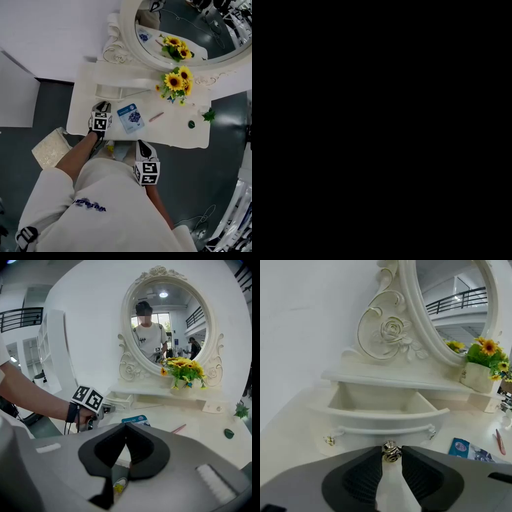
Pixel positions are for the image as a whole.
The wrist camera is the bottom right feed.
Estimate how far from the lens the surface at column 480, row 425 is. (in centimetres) around 21.9 centimetres
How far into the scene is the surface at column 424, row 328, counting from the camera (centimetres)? around 25.2 centimetres
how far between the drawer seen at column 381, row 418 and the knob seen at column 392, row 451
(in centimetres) around 4.0 centimetres
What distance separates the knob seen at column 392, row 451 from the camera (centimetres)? around 9.8 centimetres
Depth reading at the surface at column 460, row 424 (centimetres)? around 21.8 centimetres
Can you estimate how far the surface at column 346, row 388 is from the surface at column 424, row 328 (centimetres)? around 25.1 centimetres
